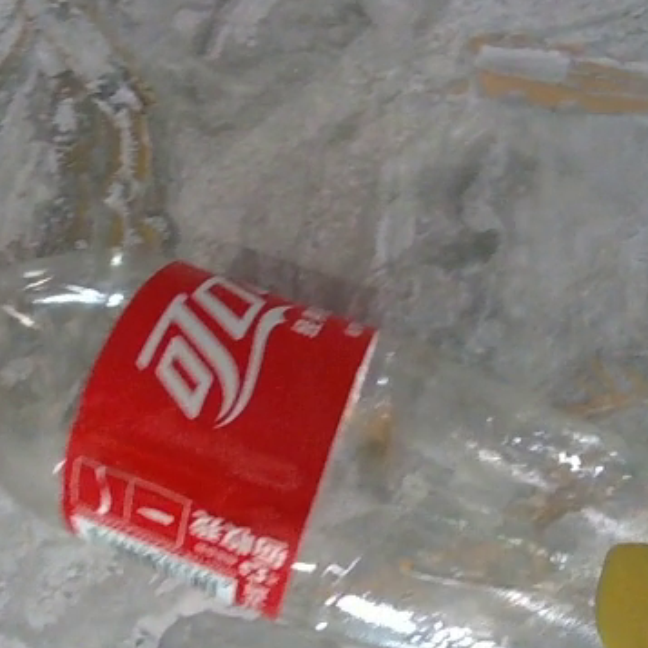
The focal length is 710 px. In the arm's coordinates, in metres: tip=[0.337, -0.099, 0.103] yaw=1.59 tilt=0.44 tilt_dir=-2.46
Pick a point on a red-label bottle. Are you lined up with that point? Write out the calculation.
Red-label bottle: at (206, 434)
Going straight down, the gripper lands at: (292, 513)
Error right in the picture ≈ -0.016 m
Error up in the picture ≈ 0.012 m
Picture right, in the arm's axes = (cos(yaw), sin(yaw)) = (cos(1.59), sin(1.59)) = (-0.019, 1.000)
Picture up, in the arm's axes = (-sin(yaw), cos(yaw)) = (-1.000, -0.019)
Move = error right × picture right + error up × picture up = -0.016 × (-0.019, 1.000) + 0.012 × (-1.000, -0.019) = (-0.012, -0.016) m
Target = tip + move = (0.337, -0.099) + (-0.012, -0.016) = (0.325, -0.115) m
Length of the move = √((-0.012)² + (-0.016)²) = 0.02000 m
Lined up (within 0.02 m)? 0.02000 ≥ 0.02, so no
